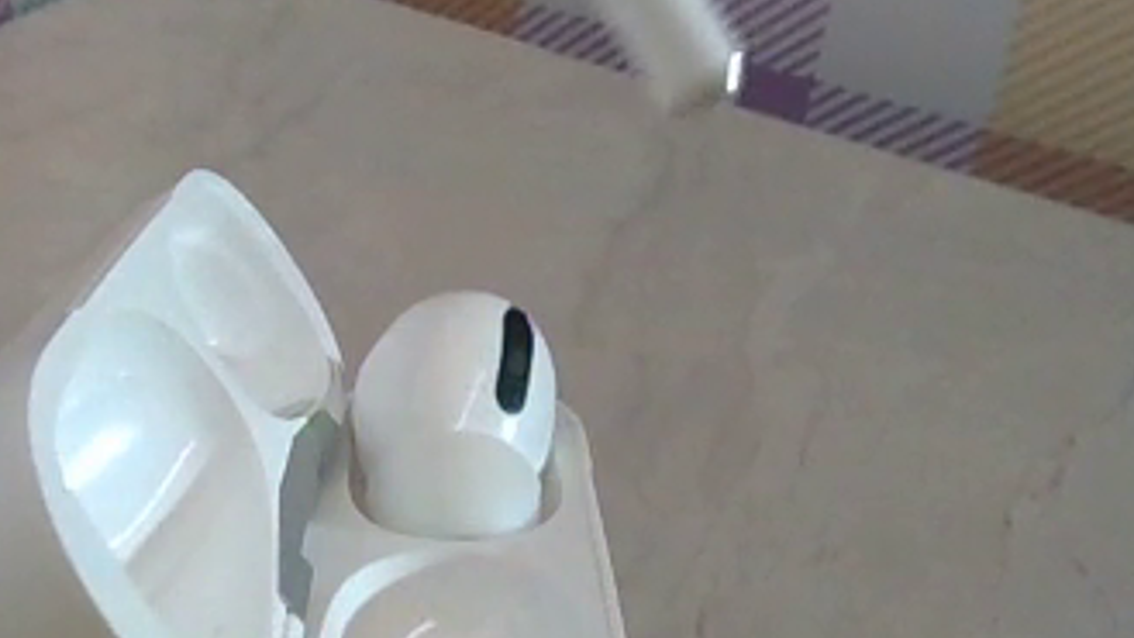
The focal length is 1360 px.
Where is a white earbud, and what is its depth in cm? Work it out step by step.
Location: (456, 398)
Opposite edges: (353, 415), (553, 415)
Span in pixels = 553 - 353 = 200 px
Actual span ≈ 1.4 cm
Depth = focal length · actual span / span in pixels = 1360 · 1.4 / 200 = 9.5 cm
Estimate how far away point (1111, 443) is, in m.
0.46
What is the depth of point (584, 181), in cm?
58.8
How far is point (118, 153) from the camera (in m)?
0.59
